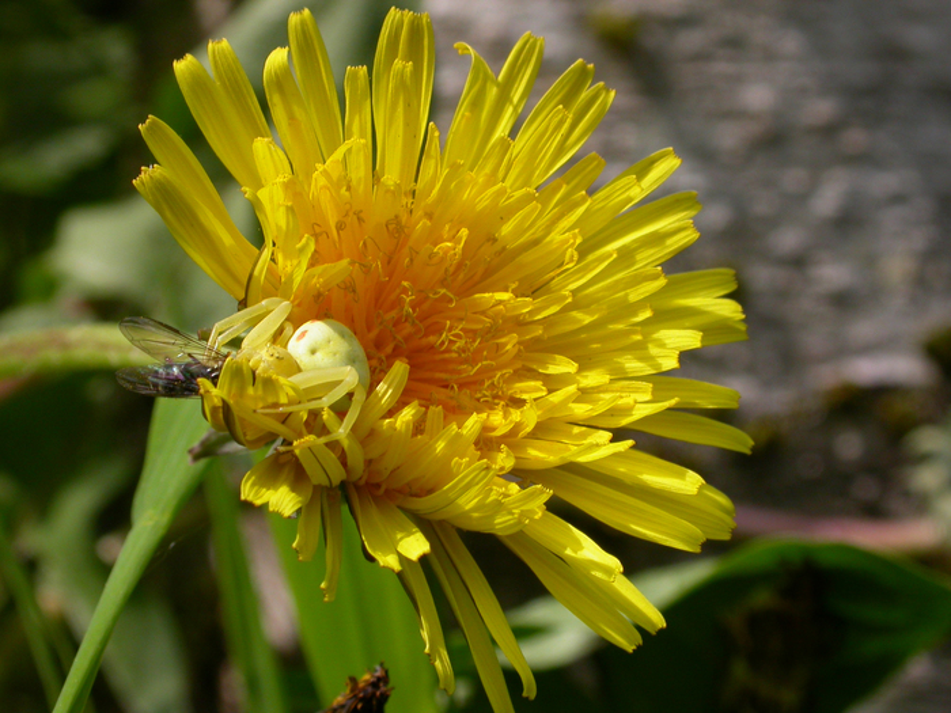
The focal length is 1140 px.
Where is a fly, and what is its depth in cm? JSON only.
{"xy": [170, 360], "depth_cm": 5.8}
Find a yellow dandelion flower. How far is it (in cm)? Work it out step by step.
Position in the image: (451, 325)
Edges: (223, 42), (658, 624)
Size in pixels = sqrt((658 - 223)**2 + (624 - 42)**2) = 727 px
True size ~ 4.3 cm
Distance from the camera = focal length * true size / size in pixels = 1140 * 4.3 / 727 = 6.7 cm
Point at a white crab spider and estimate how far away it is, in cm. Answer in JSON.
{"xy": [302, 359], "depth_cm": 5.9}
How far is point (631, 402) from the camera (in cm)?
6.7
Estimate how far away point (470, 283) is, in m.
0.07
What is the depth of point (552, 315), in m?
0.07
